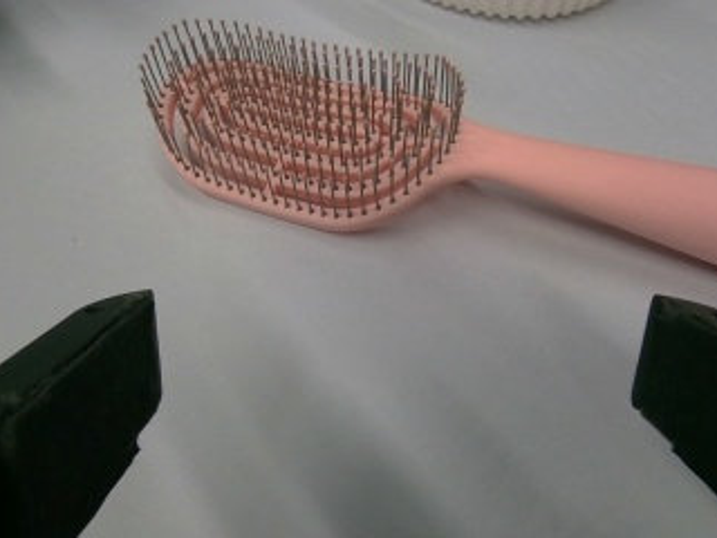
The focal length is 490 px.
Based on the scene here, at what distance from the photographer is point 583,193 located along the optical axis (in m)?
0.148

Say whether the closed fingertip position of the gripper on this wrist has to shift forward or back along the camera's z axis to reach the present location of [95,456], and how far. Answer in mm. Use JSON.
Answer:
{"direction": "back", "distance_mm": 45}

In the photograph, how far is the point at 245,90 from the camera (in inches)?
7.72

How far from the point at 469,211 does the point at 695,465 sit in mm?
108

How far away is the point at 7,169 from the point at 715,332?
0.811 feet

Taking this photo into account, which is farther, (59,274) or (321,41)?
(321,41)

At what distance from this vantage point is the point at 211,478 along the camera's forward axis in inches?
5.12

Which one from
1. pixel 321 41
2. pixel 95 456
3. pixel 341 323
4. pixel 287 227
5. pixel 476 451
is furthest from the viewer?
pixel 321 41

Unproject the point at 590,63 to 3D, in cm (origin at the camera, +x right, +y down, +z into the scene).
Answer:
(9.8, -8.7, 20.8)

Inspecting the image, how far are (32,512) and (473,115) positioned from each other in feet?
0.617

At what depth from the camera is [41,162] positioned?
0.204 m

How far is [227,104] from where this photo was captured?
0.627ft

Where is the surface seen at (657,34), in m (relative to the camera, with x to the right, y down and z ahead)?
(0.132, -0.103, 0.217)

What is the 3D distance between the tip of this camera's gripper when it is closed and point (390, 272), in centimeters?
4.8

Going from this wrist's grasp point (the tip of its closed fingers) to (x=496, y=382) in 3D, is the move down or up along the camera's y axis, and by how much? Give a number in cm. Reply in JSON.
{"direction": "down", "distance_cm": 2.5}

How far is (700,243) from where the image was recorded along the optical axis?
14.1 centimetres

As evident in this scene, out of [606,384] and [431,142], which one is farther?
[431,142]

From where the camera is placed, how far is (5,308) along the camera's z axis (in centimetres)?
16.5

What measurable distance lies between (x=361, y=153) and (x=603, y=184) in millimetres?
78

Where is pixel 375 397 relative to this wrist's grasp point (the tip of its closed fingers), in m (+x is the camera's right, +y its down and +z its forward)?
(-0.001, 0.030, 0.026)

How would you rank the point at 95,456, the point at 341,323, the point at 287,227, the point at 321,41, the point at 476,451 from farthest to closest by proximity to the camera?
the point at 321,41 → the point at 287,227 → the point at 341,323 → the point at 476,451 → the point at 95,456

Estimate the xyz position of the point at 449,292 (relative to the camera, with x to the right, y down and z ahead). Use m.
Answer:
(0.029, 0.007, 0.155)

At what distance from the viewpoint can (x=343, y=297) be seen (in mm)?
157

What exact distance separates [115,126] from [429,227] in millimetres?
147

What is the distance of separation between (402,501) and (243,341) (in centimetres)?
6.5

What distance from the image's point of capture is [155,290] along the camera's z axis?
0.164m

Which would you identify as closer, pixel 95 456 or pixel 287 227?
pixel 95 456
